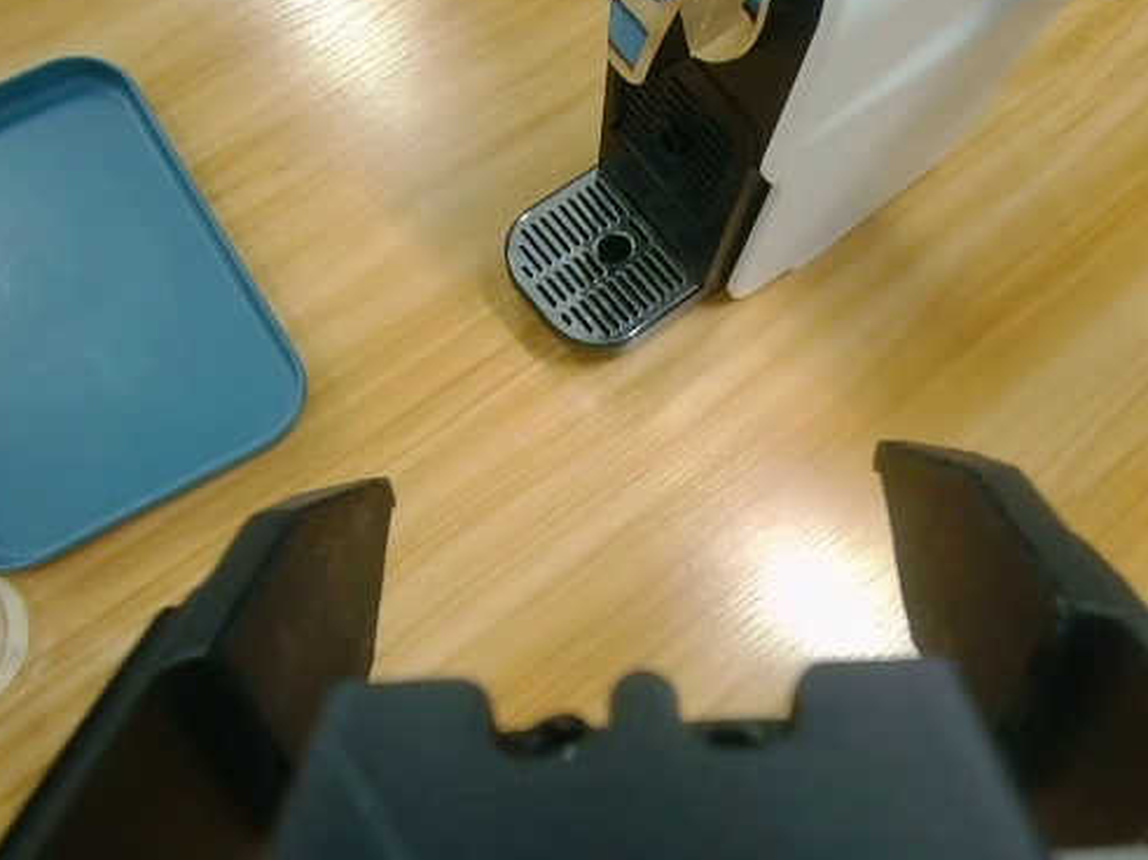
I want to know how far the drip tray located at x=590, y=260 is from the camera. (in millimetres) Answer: 348 millimetres
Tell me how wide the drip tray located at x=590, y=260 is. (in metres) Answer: 0.072 metres
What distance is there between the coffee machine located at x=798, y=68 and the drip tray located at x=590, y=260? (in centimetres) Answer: 14.8 centimetres
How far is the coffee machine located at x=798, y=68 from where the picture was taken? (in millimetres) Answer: 220 millimetres
